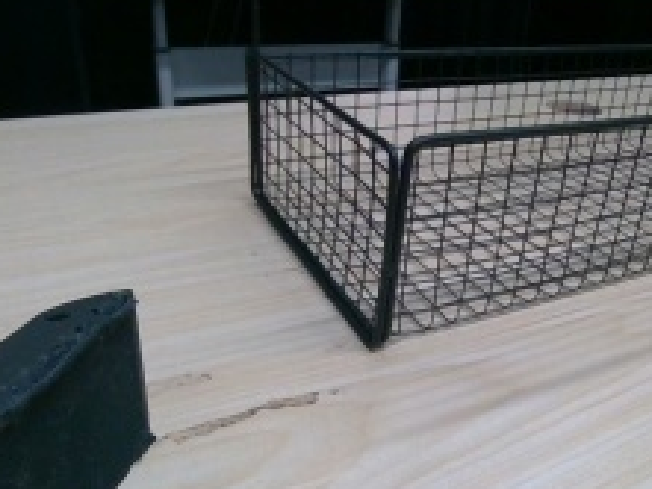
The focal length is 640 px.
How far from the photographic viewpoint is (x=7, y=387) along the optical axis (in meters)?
0.060

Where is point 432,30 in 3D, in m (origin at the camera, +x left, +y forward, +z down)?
(-0.286, 1.695, -0.568)

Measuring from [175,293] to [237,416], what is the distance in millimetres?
79

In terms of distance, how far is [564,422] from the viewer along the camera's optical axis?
0.197 meters

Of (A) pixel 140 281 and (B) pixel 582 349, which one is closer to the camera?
(B) pixel 582 349

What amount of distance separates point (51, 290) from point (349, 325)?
11.9 centimetres

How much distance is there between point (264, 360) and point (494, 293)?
0.337 feet

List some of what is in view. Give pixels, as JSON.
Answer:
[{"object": "basket", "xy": [597, 181]}]

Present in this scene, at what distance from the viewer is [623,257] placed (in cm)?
29.7

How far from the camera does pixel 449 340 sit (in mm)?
237

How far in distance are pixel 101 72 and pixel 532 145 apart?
1425 millimetres

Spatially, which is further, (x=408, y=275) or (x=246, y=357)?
(x=408, y=275)

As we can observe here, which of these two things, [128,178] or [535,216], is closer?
[535,216]

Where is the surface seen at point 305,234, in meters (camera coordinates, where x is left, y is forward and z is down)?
(0.009, 0.309, -0.005)

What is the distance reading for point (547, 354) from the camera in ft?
0.751

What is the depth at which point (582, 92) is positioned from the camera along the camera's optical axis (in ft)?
1.911

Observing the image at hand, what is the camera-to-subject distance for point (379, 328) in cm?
22.8

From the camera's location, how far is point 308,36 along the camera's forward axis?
1.698 meters
